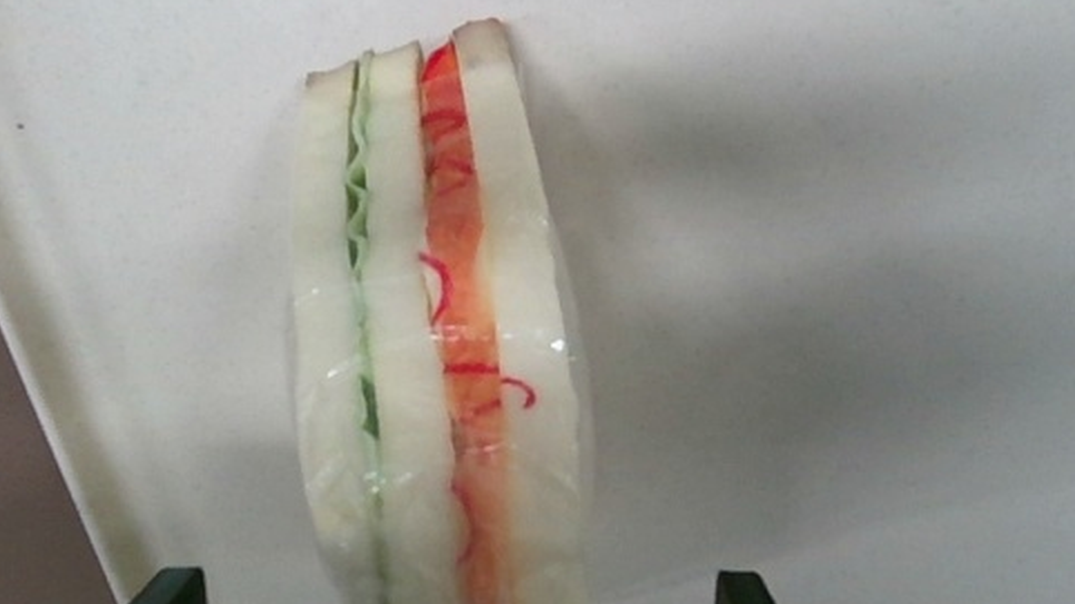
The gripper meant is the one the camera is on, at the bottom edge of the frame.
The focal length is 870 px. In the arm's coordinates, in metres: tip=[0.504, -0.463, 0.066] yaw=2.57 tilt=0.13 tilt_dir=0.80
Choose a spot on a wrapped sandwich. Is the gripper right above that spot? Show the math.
Wrapped sandwich: pixel (447, 453)
Going straight down, the gripper lands at: (468, 582)
Error right in the picture ≈ 0.000 m
Error up in the picture ≈ 0.036 m
Picture right, in the arm's axes = (cos(yaw), sin(yaw)) = (cos(2.57), sin(2.57)) = (-0.841, 0.541)
Picture up, in the arm's axes = (-sin(yaw), cos(yaw)) = (-0.541, -0.841)
Move = error right · picture right + error up · picture up = 0.000 · (-0.841, 0.541) + 0.036 · (-0.541, -0.841) = (-0.019, -0.030) m
Goal = tip + move = (0.504, -0.463) + (-0.019, -0.030) = (0.485, -0.493) m
Length of the move = √((-0.019)² + (-0.030)²) = 0.036 m
Lined up (within 0.02 m)? 0.036 ≥ 0.02, so no
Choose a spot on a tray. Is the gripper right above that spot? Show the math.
Tray: pixel (882, 203)
Going straight down, the gripper lands at: (468, 582)
Error right in the picture ≈ 0.094 m
Error up in the picture ≈ 0.061 m
Picture right, in the arm's axes = (cos(yaw), sin(yaw)) = (cos(2.57), sin(2.57)) = (-0.841, 0.541)
Picture up, in the arm's axes = (-sin(yaw), cos(yaw)) = (-0.541, -0.841)
Move = error right · picture right + error up · picture up = 0.094 · (-0.841, 0.541) + 0.061 · (-0.541, -0.841) = (-0.112, 0.000) m
Goal = tip + move = (0.504, -0.463) + (-0.112, 0.000) = (0.392, -0.463) m
Length of the move = √((-0.112)² + 0.000²) = 0.112 m
Lined up (within 0.02 m)? 0.112 ≥ 0.02, so no
